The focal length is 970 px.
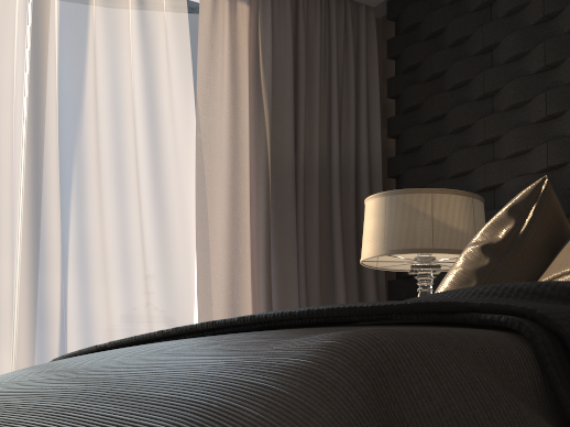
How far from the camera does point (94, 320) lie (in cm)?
390

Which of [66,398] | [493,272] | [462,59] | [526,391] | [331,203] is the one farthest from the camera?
[331,203]

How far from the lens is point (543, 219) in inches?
80.0

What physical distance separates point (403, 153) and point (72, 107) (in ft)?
4.96

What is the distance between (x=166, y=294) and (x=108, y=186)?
19.6 inches

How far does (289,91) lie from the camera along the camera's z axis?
179 inches

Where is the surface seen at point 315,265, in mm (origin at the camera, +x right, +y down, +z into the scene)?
(140, 240, 4456)

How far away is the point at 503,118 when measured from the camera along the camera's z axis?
390cm

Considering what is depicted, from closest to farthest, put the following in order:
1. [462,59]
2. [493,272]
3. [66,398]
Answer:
[66,398]
[493,272]
[462,59]

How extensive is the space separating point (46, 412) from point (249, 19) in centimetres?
379

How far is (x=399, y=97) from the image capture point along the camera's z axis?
4692 millimetres

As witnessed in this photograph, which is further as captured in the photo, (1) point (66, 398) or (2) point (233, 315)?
(2) point (233, 315)

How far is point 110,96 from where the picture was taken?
4134mm

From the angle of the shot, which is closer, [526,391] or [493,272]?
[526,391]

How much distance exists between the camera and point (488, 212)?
3.90 meters

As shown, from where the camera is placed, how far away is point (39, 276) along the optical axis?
151 inches

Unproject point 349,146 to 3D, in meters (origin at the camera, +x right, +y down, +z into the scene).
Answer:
(0.31, -0.32, 4.72)

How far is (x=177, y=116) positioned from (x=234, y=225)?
52cm

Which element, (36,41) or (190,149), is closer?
(36,41)

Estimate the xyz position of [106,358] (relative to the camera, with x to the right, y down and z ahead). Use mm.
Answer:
(-194, 160, 1094)

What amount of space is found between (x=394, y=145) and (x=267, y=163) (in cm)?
78

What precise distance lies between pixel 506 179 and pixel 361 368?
3.33 meters

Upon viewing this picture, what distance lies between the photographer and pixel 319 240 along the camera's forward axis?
4.50 meters
